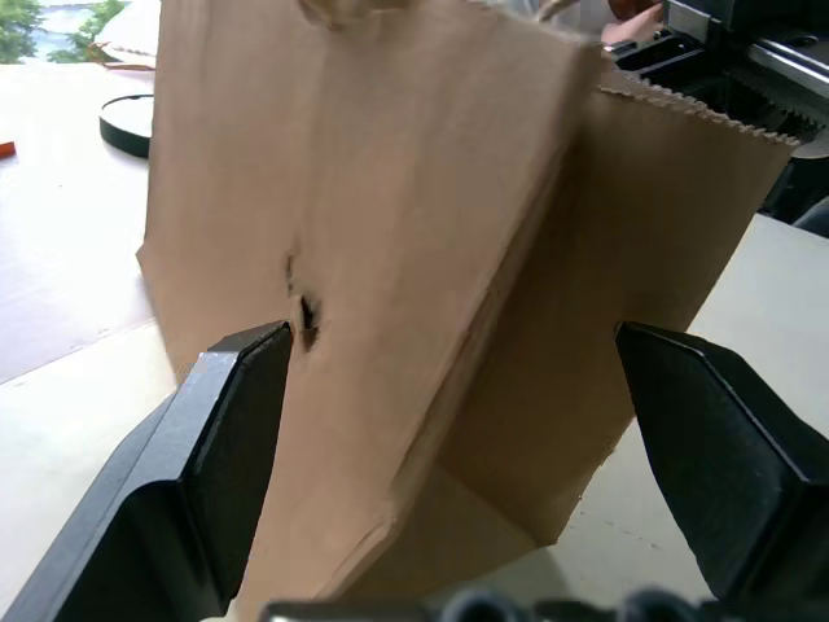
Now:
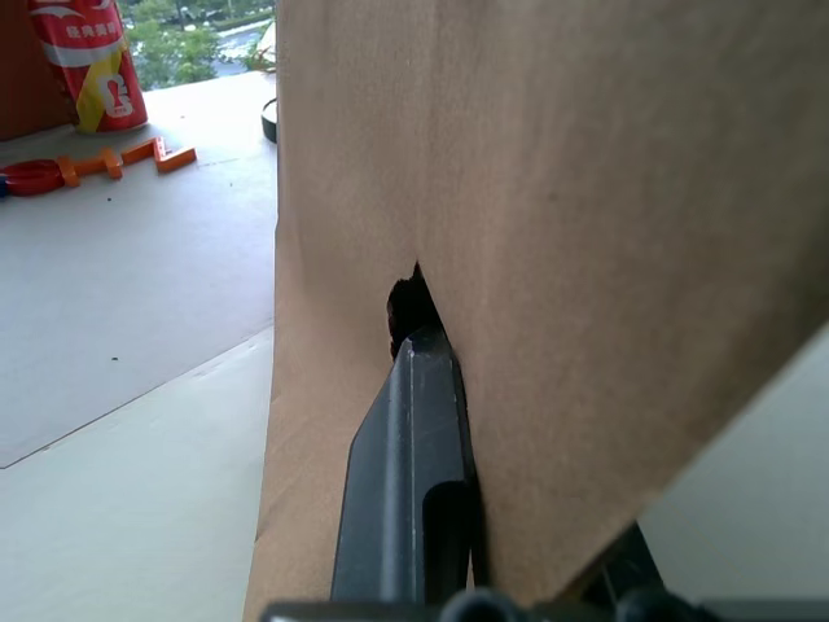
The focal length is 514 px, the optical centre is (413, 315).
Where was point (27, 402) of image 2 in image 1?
out of view
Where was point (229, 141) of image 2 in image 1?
[60, 140]
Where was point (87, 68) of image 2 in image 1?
out of view
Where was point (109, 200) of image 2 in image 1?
out of view
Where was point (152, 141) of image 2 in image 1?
out of view
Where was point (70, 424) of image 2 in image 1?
out of view
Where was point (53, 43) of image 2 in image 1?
out of view
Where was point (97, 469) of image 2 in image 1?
out of view
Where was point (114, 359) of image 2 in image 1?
out of view
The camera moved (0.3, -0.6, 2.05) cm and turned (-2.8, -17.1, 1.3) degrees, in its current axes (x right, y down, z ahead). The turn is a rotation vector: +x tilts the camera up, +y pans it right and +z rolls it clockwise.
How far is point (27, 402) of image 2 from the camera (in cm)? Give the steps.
Match in image 1: out of view, so can't triangulate
Depth by eye ≈ 19.0 cm
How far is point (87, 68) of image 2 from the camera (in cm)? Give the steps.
Match in image 1: out of view, so can't triangulate
Depth by eye ≈ 40.4 cm
